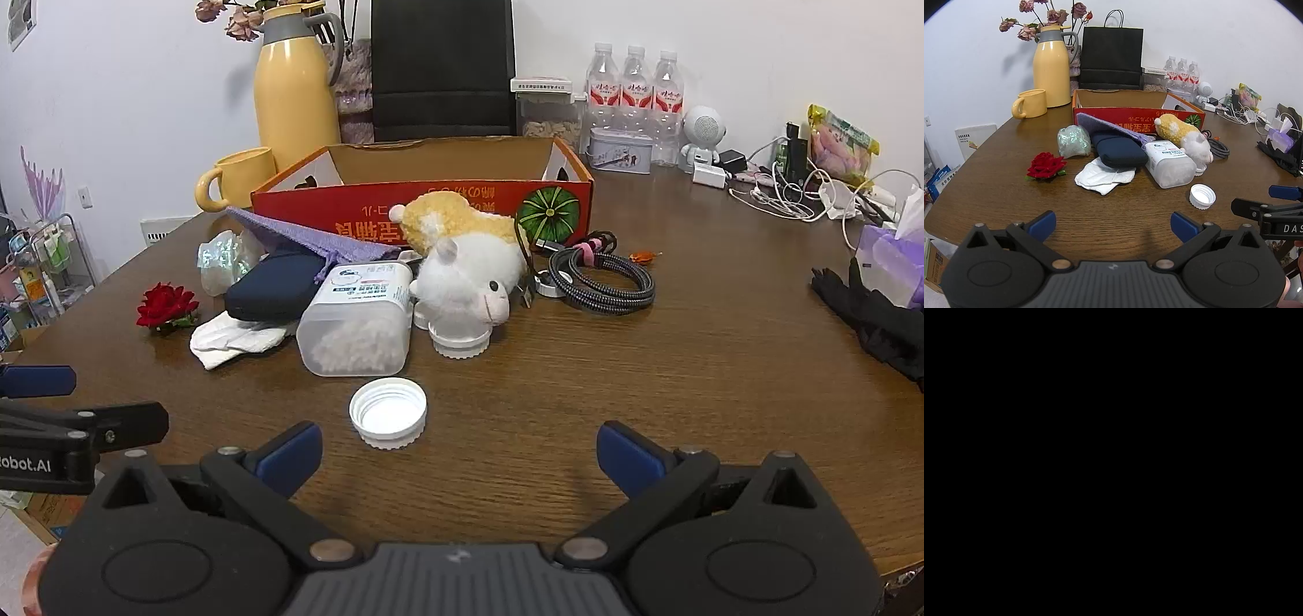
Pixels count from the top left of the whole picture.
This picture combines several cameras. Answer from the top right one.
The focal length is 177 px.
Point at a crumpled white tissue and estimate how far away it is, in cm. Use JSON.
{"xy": [1103, 178], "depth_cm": 26.0}
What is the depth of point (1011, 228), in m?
0.08
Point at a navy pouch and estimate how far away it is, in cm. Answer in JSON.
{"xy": [1120, 151], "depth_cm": 26.5}
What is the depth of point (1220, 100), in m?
0.79
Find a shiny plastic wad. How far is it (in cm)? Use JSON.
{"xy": [1073, 141], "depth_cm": 29.1}
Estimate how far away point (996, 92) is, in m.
0.76
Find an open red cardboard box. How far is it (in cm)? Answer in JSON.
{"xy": [1137, 113], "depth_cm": 36.6}
